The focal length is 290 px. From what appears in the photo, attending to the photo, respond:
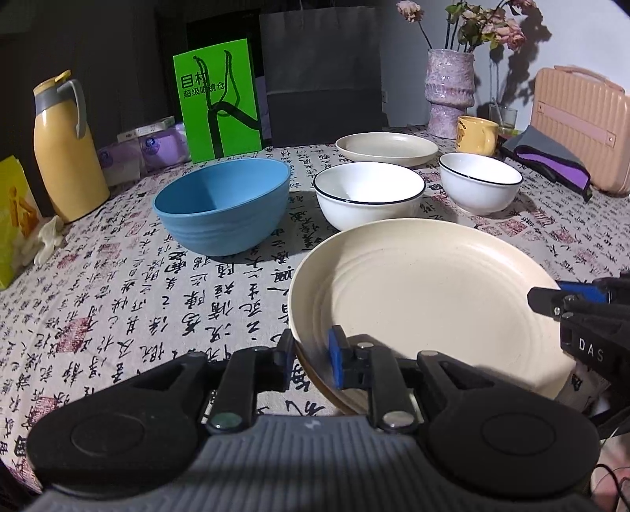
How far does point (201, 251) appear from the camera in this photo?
10.86 inches

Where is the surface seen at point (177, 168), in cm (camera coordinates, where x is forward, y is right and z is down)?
(62.7, -32.5, -22.3)

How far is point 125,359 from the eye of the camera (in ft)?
0.66

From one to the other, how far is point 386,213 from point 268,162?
159mm

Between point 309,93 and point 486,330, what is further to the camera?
point 309,93

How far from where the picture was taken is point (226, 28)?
3291mm

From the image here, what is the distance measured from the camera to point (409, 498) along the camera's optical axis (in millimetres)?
36

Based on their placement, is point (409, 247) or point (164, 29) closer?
point (409, 247)

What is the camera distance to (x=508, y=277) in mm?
197

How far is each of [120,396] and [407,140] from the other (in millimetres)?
643

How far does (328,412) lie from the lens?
0.17 meters

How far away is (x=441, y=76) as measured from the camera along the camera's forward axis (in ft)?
1.89

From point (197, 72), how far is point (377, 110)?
1.365 ft

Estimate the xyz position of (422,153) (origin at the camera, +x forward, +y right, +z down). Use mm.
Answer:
(529, 216, -215)

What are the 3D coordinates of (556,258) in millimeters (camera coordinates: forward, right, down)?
(256, 283, -5)

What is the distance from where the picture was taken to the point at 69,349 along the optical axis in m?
0.20

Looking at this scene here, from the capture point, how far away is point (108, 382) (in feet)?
0.59

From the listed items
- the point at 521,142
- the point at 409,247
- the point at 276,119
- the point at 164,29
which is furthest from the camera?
the point at 164,29

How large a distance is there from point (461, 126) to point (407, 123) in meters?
1.25

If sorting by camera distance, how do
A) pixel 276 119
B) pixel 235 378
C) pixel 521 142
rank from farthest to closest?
pixel 276 119
pixel 521 142
pixel 235 378

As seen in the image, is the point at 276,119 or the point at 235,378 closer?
the point at 235,378

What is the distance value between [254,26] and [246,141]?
4368 mm

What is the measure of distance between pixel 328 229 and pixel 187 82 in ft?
1.68
